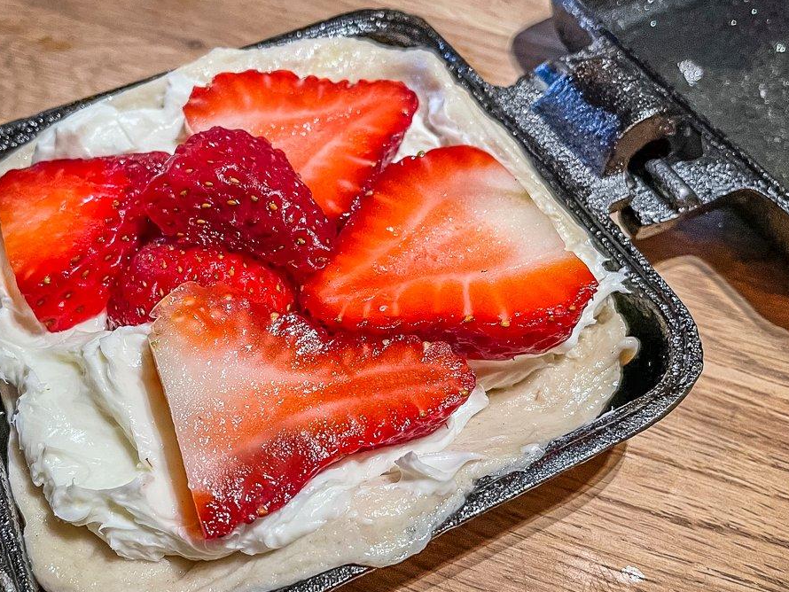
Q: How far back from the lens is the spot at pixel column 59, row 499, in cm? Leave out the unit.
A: 17.7
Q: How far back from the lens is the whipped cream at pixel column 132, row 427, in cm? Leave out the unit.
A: 18.0
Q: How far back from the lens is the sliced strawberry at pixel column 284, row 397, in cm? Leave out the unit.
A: 18.1
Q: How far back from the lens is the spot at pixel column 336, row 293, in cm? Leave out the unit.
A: 19.3
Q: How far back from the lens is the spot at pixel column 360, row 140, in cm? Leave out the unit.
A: 21.3
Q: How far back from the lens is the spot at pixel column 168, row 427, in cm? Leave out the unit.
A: 18.3
